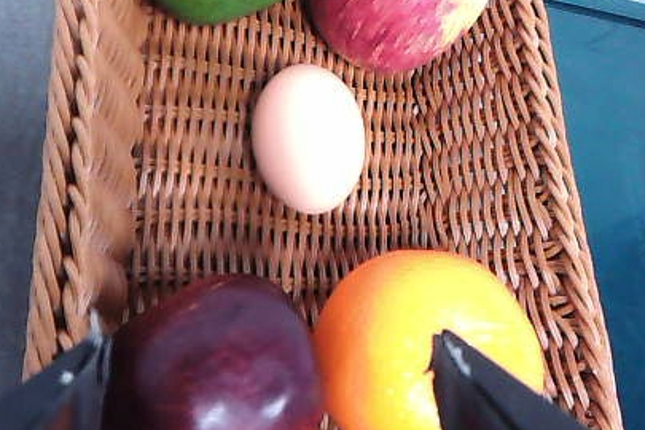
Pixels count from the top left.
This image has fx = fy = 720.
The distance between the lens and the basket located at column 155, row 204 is 27.5 cm.
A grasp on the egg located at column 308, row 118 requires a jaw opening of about 4.3 cm.
